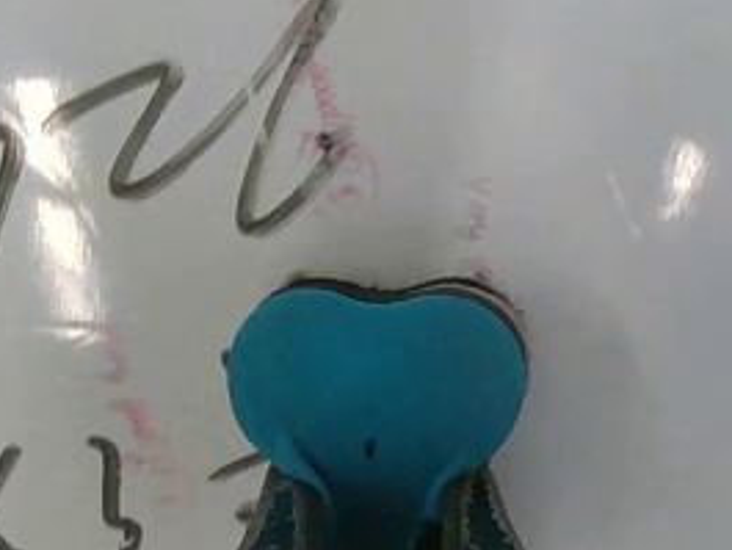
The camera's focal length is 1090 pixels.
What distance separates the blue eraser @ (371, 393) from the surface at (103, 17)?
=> 0.06 m
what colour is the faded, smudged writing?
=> Pinkish red
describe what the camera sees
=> A blue, rounded eraser-like object is held by gripper fingers against a glossy white surface with dark marker strokes and faint red writing.
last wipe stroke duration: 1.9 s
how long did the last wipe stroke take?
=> The last wipe stroke took 1.9 s.
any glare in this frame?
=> Yes, bright reflections on the left and right
